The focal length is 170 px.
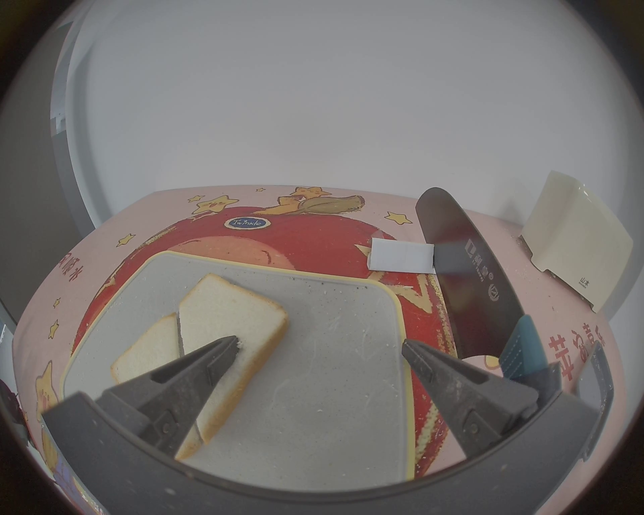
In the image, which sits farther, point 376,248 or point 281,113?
point 281,113

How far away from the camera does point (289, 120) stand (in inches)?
10.75

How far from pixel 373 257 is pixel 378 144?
0.255 metres

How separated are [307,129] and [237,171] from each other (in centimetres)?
18.1

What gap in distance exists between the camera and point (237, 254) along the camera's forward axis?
16.8 centimetres

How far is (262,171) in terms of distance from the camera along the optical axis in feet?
1.121

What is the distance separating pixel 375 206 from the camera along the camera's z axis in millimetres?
278

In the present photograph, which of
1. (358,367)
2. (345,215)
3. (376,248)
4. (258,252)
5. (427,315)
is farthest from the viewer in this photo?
(345,215)

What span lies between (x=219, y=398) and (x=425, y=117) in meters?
0.439

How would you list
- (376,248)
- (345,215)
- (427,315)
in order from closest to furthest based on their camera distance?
(427,315)
(376,248)
(345,215)

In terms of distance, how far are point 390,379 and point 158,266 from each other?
0.756ft

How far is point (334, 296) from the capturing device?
5.06 inches

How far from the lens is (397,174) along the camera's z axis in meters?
0.307

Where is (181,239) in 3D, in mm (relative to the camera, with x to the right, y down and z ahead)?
(-179, -24, 189)

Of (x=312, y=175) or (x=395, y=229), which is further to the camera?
(x=312, y=175)

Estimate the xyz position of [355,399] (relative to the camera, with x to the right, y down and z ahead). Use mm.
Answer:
(18, 73, 74)

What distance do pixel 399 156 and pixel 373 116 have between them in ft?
0.294

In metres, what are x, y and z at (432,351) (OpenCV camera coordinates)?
(0.058, 0.048, 0.074)

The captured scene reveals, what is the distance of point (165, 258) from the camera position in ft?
0.511

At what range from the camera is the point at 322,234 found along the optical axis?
0.202 m

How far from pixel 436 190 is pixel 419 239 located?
92 millimetres

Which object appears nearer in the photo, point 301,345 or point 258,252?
point 301,345

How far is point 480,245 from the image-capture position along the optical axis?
7.5cm
